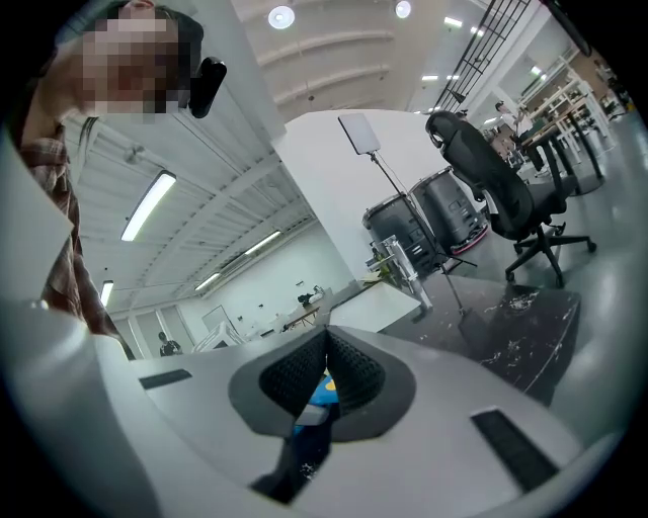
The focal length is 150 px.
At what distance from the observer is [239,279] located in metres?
4.410

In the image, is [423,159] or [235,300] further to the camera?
[235,300]

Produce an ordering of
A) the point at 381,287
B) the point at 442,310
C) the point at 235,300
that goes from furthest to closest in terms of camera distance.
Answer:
the point at 235,300, the point at 381,287, the point at 442,310

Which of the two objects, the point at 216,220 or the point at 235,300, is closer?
the point at 216,220

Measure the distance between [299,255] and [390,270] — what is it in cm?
388.2

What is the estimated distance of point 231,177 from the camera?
200.6cm

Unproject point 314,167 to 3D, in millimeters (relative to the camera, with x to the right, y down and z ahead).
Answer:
(-126, -955, 1519)

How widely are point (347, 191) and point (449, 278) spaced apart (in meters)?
2.078

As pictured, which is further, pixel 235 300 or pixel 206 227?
pixel 235 300

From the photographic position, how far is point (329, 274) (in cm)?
452.8

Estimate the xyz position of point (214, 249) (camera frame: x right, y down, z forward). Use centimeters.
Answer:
(-303.4, -16.7, 361.1)

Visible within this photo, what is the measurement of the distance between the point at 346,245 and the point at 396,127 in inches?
105.20

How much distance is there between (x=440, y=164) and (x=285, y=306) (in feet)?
16.828

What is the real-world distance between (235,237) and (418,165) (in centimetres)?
448.2

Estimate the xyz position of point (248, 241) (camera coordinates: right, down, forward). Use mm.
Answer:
(-2129, -392, 3932)

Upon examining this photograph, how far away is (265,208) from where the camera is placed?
11.241 ft

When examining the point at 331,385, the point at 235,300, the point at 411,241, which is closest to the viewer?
the point at 331,385

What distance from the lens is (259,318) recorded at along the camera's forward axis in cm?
439.1

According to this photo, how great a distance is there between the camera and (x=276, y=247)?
171.21 inches

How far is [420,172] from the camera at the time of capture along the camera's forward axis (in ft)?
7.017

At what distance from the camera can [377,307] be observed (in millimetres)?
499

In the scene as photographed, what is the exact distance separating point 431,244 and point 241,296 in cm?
502.1

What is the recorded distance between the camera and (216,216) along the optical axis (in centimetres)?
253.4
